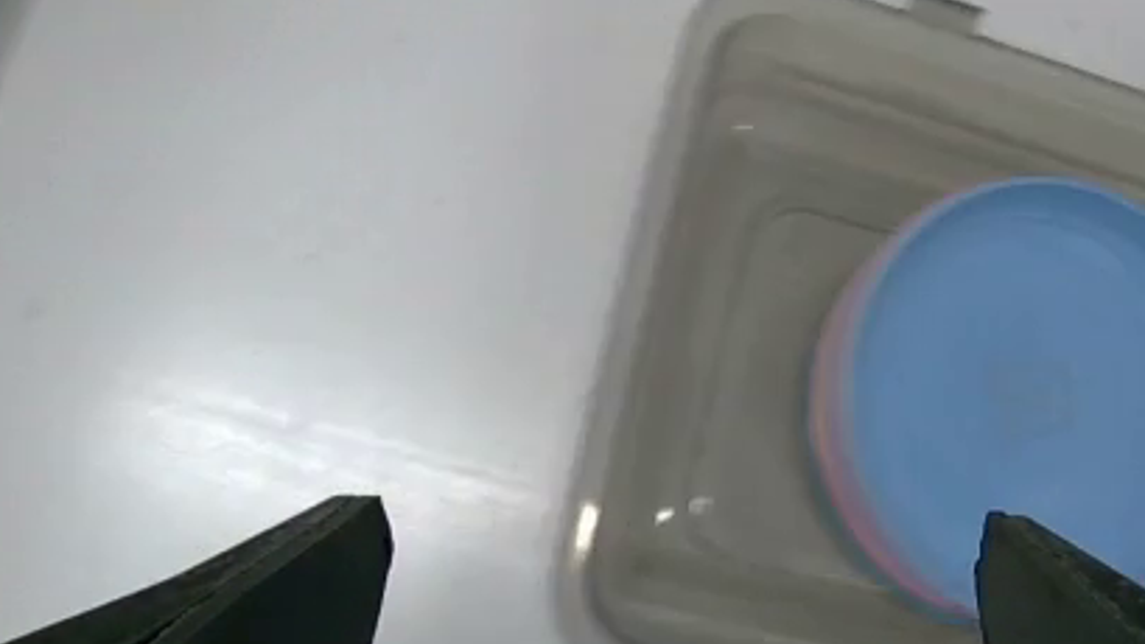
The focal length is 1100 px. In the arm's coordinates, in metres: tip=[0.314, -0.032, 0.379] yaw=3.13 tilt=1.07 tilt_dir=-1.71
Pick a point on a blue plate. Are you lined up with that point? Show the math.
Blue plate: pixel (1045, 359)
Spot straight below the gripper: (524, 573)
Gap right in the picture ≈ 0.227 m
Gap up in the picture ≈ 0.100 m
Picture right, in the arm's axes = (cos(yaw), sin(yaw)) = (cos(3.13), sin(3.13)) = (-1.000, 0.012)
Picture up, in the arm's axes = (-sin(yaw), cos(yaw)) = (-0.012, -1.000)
Move = gap right × picture right + gap up × picture up = 0.227 × (-1.000, 0.012) + 0.100 × (-0.012, -1.000) = (-0.228, -0.097) m
New position = tip + move = (0.314, -0.032) + (-0.228, -0.097) = (0.086, -0.129) m
Length of the move = √((-0.228)² + (-0.097)²) = 0.248 m
Lined up (within 0.02 m)? 0.248 ≥ 0.02, so no
